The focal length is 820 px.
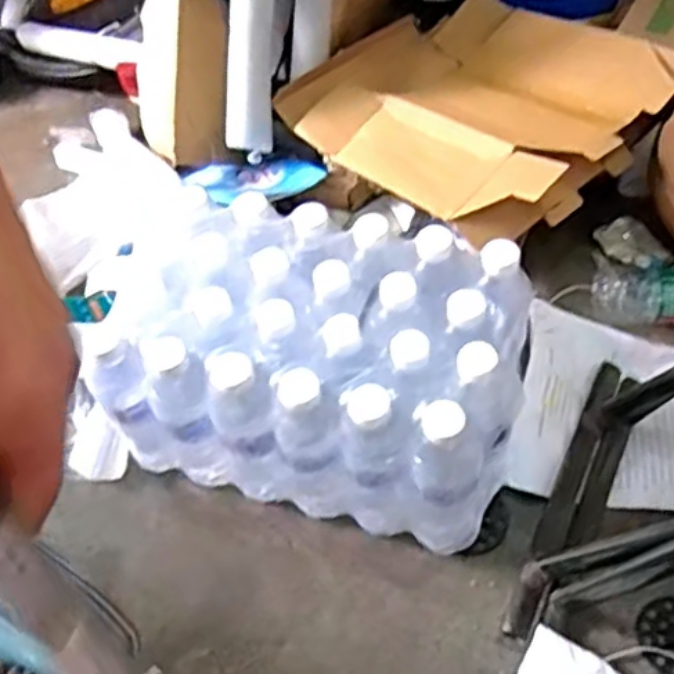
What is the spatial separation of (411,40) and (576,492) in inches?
25.24

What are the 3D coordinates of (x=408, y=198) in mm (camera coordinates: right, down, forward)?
(82, -157, 932)

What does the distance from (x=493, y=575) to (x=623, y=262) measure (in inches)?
16.30

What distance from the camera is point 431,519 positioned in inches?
29.75

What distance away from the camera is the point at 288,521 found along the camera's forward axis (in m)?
0.84

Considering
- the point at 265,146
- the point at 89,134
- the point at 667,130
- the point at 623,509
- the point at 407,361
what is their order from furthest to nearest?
the point at 89,134 → the point at 265,146 → the point at 667,130 → the point at 623,509 → the point at 407,361

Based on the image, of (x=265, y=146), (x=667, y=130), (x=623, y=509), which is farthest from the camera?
(x=265, y=146)

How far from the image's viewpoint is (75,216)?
103.6 cm

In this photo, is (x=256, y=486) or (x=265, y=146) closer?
(x=256, y=486)

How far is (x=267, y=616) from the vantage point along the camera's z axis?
0.79 meters

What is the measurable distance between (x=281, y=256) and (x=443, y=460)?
24.4 centimetres

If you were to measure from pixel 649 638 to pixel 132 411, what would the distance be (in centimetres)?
52.1

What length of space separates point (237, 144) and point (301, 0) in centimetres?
22.2

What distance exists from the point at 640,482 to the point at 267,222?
0.46m

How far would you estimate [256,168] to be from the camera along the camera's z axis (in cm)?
108.5

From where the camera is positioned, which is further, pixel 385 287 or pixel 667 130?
pixel 667 130

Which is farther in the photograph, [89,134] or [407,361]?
[89,134]

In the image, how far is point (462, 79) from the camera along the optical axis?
3.606 feet

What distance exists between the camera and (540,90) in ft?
3.31

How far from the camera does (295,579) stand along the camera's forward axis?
2.642ft

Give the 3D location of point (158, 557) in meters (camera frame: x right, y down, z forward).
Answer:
(-0.181, 0.223, 0.834)

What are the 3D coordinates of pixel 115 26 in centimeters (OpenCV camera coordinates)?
(-32.7, -45.8, 121.9)

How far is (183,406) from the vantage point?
731mm
